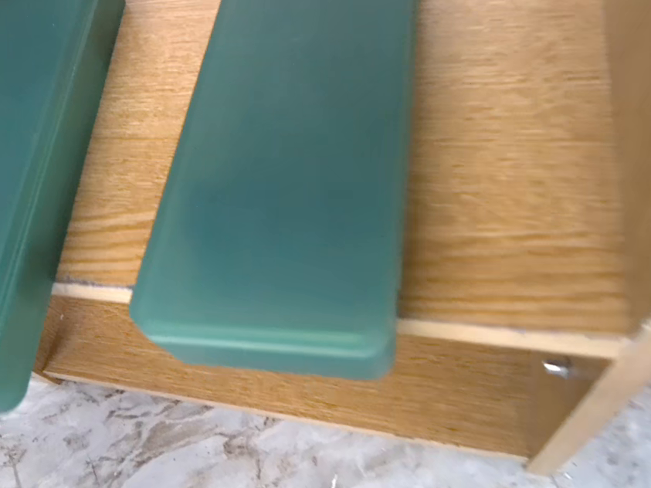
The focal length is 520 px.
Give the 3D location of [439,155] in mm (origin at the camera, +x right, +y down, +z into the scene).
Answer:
(34, -25, 170)

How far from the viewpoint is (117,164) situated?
19.4 cm

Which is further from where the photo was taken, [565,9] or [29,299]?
[565,9]

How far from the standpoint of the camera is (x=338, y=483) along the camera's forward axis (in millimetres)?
288

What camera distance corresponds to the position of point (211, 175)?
0.149 metres

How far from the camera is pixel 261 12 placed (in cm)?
18.0

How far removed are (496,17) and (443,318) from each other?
110mm

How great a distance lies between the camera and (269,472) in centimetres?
29.6

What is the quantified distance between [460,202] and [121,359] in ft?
0.825

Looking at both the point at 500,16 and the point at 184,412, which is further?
the point at 184,412

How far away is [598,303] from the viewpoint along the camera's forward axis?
13.9 cm

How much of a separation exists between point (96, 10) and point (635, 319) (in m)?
0.221

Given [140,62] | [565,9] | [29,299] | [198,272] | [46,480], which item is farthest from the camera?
[46,480]

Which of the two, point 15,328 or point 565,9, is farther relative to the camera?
point 565,9

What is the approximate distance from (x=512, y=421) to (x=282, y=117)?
197 mm

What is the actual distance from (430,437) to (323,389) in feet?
0.200

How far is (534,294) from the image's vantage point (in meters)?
0.143

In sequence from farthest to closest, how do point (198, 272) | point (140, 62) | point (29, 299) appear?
point (140, 62)
point (29, 299)
point (198, 272)

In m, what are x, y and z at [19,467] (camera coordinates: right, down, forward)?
(-0.206, 0.139, 0.320)

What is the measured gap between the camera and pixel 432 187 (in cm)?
16.4

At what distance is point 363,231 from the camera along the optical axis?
0.423 ft

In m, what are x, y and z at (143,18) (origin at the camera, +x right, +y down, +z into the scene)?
(-0.086, -0.098, 0.239)

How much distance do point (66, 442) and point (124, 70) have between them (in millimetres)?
235
